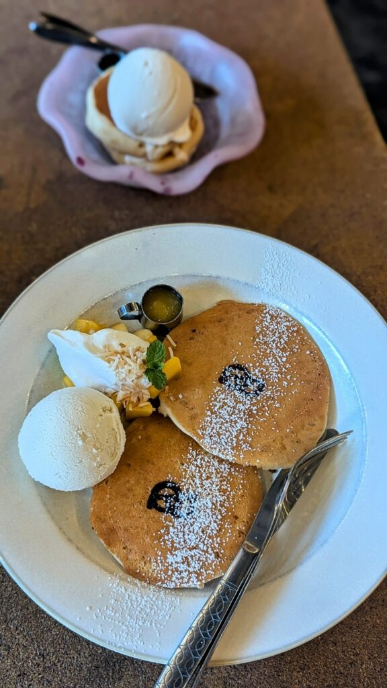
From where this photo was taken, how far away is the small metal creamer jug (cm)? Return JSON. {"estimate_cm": 47.9}
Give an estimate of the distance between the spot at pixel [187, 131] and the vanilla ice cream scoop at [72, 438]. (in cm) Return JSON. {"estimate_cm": 28.7}
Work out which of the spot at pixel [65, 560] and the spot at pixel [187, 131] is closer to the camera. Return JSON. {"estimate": "spot at pixel [65, 560]"}
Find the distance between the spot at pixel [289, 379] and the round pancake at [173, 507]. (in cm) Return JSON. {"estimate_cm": 11.6}
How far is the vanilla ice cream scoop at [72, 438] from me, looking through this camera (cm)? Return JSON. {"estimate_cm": 41.7}
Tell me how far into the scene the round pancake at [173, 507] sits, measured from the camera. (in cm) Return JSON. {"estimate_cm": 43.4}
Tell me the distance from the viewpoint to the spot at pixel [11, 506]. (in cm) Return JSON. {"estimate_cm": 42.2}
